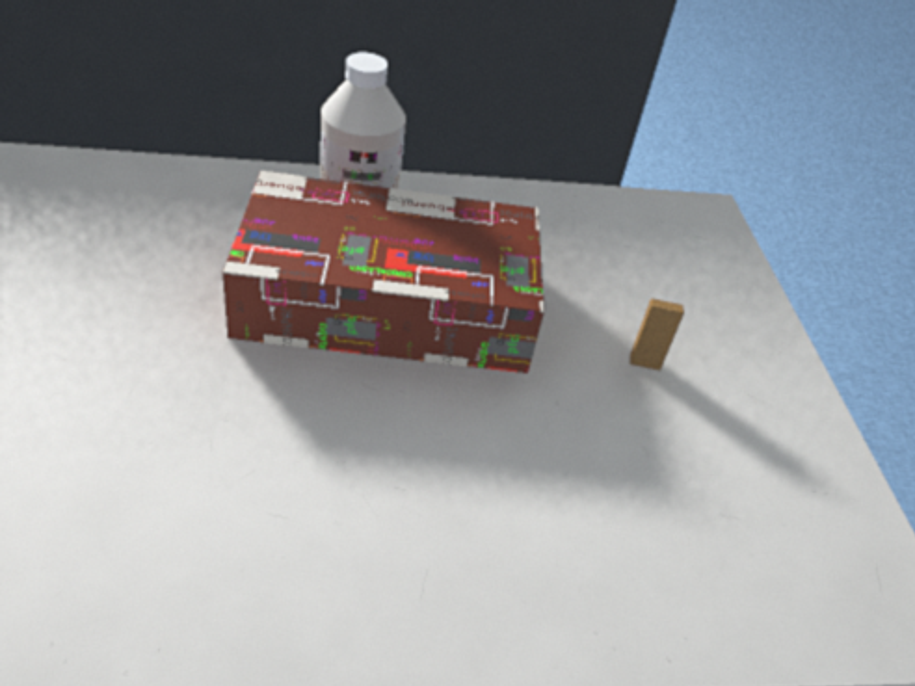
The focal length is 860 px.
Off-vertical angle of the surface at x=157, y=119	0°
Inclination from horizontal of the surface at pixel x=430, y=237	0°
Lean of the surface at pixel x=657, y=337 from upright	0°
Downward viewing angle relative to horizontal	43°
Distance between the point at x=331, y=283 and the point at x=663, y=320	23.7 centimetres
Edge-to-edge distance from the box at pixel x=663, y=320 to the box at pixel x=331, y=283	7.9 centimetres
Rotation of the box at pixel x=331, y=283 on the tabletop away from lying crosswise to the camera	2°
